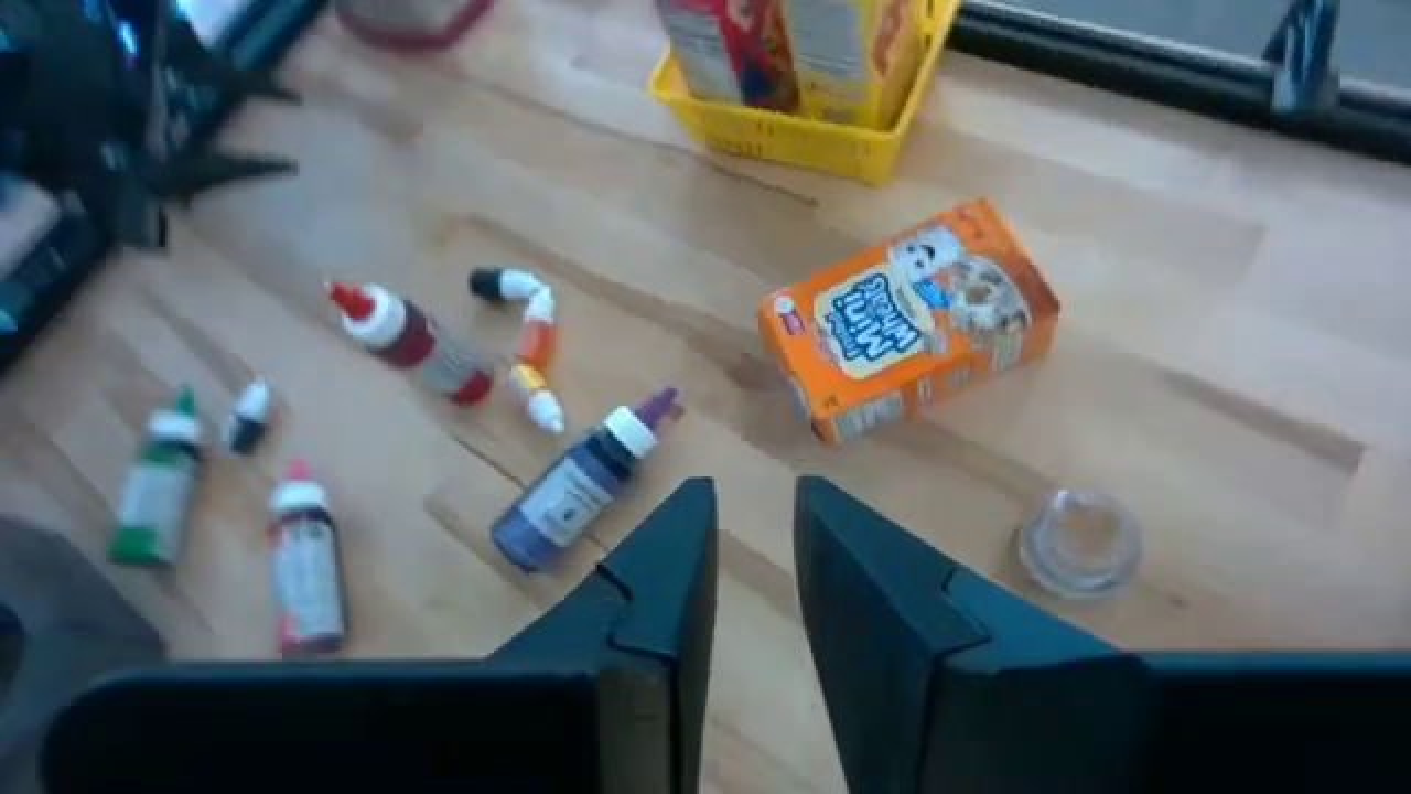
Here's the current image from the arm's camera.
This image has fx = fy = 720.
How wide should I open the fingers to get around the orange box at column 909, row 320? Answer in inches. 3.1
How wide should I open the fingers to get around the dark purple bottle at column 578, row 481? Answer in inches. 1.4
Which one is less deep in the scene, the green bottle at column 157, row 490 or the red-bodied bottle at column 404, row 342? red-bodied bottle
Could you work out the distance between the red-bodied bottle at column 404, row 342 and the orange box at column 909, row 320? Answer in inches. 9.9
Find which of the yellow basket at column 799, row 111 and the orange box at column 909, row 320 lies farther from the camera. yellow basket
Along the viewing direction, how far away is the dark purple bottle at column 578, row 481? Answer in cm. 36.1
